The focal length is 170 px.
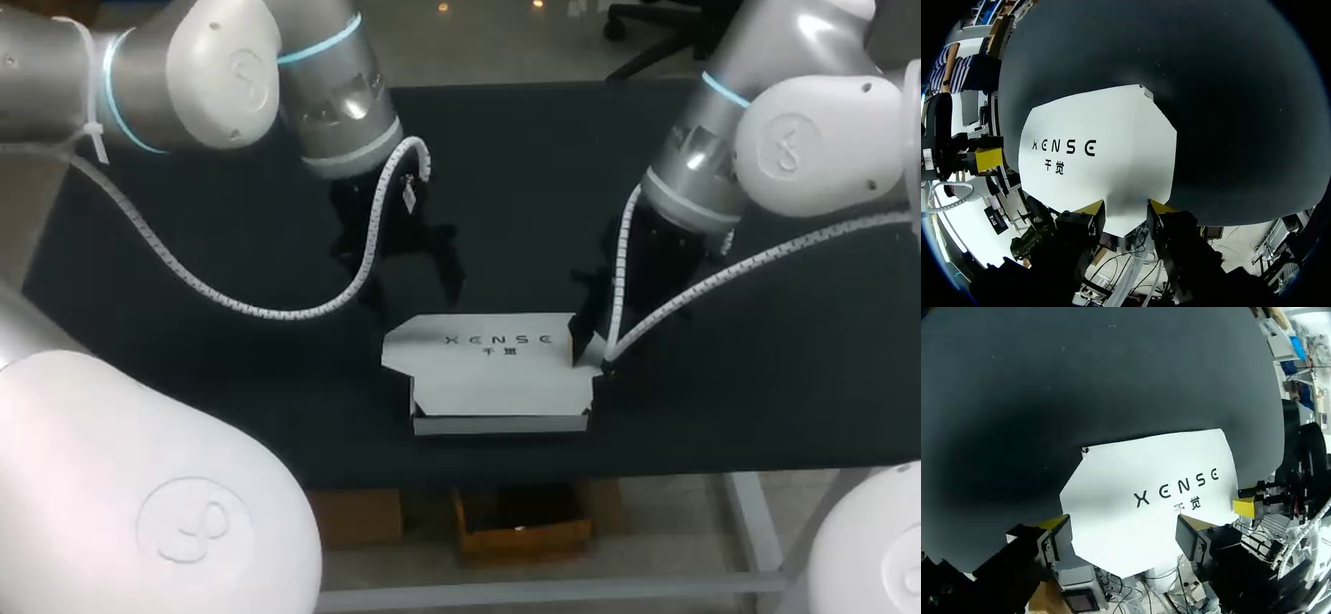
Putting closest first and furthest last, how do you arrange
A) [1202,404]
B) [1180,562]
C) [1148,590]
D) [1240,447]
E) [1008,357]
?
[1008,357], [1202,404], [1240,447], [1148,590], [1180,562]

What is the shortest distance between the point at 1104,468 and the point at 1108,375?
12.2 cm

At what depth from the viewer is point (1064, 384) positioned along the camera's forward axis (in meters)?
0.179

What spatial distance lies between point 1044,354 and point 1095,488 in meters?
0.184

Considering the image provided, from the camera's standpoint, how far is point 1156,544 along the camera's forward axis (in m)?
0.196

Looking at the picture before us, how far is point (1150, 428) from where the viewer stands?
0.223m

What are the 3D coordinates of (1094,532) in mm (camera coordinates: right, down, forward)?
(-37, 83, 175)

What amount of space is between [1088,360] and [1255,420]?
39.8cm

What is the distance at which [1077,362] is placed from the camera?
0.179m

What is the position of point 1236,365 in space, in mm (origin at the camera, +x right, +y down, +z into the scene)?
(255, -220, 269)

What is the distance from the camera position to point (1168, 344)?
0.213 meters

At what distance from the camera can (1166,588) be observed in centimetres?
93.7

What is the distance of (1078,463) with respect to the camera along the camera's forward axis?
0.200 metres

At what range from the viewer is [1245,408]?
0.291 meters

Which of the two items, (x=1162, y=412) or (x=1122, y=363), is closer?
(x=1122, y=363)

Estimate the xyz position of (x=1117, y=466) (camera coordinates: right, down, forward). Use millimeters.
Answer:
(-9, 6, 183)

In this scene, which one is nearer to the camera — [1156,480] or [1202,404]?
[1156,480]

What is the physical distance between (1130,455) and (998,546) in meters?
0.252

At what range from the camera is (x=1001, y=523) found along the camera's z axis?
174 millimetres

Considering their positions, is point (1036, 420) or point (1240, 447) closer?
point (1036, 420)

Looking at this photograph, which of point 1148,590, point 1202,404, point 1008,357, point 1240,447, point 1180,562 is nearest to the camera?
point 1008,357

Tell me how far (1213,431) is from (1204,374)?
0.109 metres

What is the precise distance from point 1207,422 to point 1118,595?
111.9 centimetres
